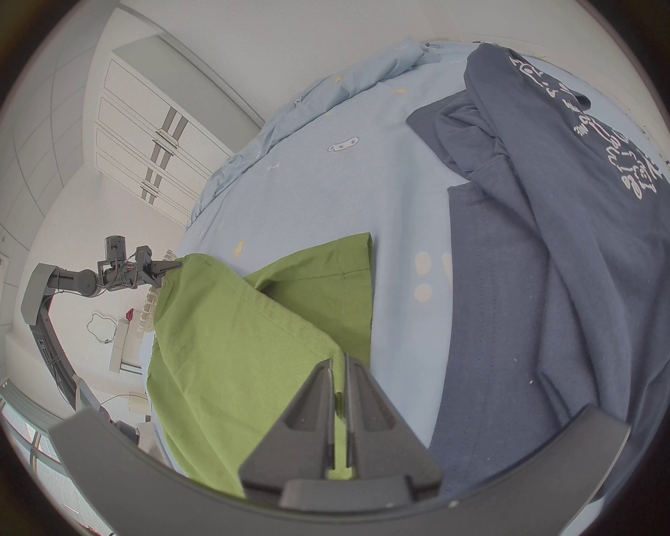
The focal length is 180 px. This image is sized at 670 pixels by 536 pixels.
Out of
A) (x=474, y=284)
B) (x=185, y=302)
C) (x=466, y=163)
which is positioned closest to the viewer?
(x=474, y=284)

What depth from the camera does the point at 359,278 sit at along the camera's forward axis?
117 millimetres

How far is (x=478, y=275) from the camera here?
3.20 inches

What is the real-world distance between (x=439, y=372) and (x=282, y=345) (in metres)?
0.098

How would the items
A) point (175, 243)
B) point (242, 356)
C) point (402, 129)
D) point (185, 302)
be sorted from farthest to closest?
point (175, 243), point (185, 302), point (402, 129), point (242, 356)

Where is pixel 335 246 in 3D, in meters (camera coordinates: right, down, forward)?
(0.001, -0.015, 0.123)

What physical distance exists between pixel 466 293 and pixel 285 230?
7.55 inches

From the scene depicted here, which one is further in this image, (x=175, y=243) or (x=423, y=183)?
(x=175, y=243)

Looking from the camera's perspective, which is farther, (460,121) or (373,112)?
(373,112)

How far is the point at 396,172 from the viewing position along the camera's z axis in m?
0.152

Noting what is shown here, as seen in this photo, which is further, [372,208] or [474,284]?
[372,208]

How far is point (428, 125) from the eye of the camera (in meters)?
0.155

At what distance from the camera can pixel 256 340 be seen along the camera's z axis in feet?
0.431

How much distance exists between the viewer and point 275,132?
51.9 cm

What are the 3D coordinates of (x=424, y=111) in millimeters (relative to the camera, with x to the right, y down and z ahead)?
(114, -199, 168)

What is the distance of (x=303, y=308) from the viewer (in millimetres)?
130

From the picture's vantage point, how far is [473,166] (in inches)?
4.03

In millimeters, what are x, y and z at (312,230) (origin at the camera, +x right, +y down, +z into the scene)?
(-22, -39, 181)

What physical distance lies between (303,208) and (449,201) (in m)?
0.159

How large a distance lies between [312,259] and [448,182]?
0.123 metres

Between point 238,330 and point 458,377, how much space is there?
165 mm

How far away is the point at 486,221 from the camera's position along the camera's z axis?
0.089 meters

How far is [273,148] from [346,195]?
1.783 ft
